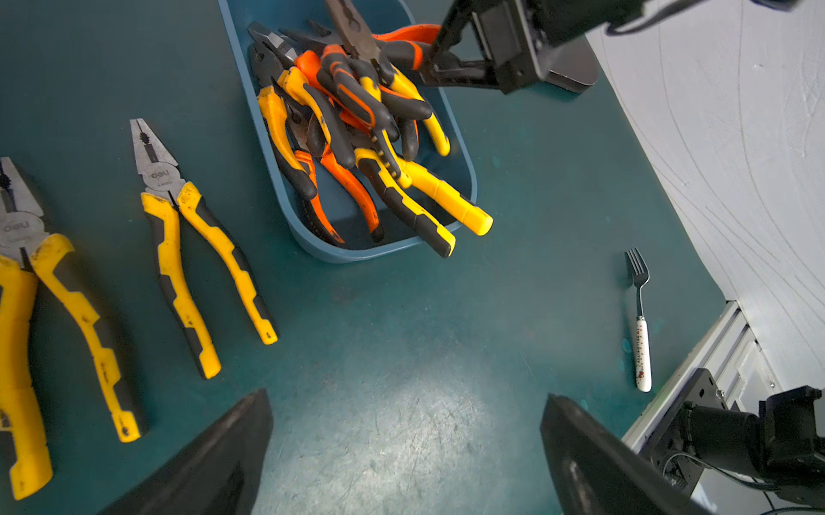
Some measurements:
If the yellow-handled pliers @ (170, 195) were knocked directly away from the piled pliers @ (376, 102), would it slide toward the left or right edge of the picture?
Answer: left
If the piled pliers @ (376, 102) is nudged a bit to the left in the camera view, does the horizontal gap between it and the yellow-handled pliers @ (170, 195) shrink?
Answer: yes
